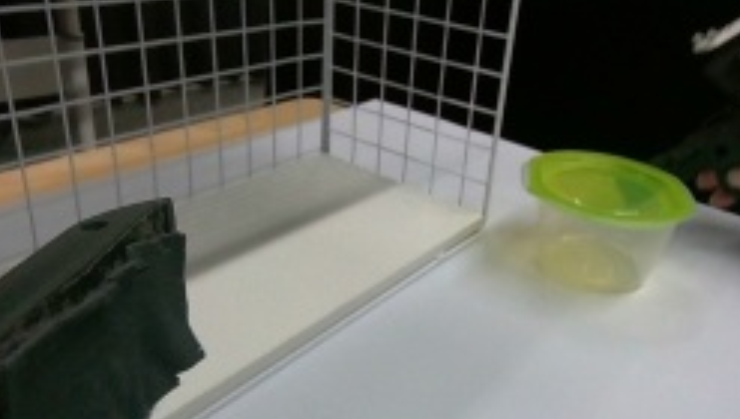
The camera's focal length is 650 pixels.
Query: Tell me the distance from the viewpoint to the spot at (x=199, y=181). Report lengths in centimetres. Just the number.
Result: 50.1
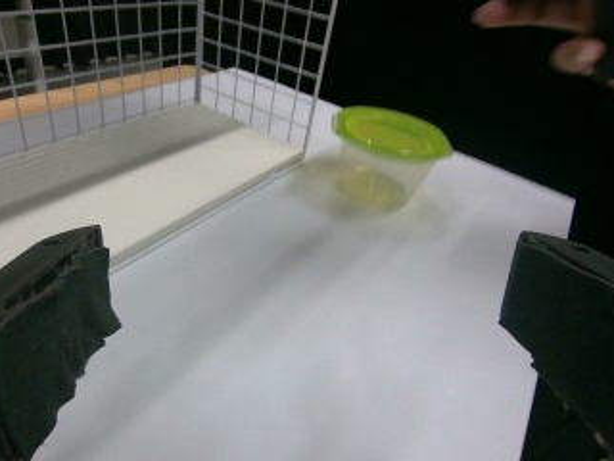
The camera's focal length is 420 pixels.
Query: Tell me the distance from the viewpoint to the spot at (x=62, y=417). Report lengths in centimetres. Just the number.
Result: 18.6
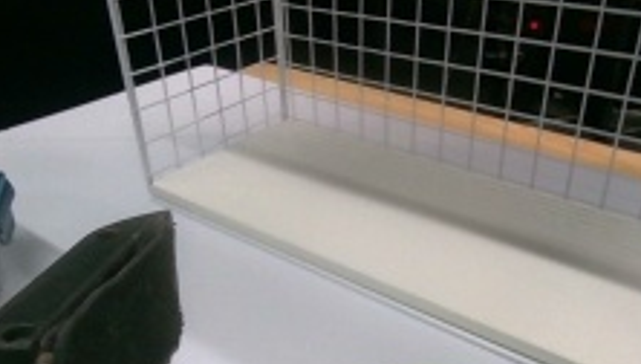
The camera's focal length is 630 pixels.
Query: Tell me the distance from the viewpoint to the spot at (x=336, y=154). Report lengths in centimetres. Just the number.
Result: 51.1
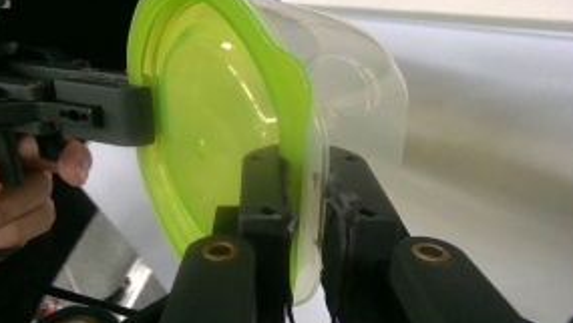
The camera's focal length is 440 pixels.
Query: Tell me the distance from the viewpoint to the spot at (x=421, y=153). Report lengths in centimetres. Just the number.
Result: 24.7
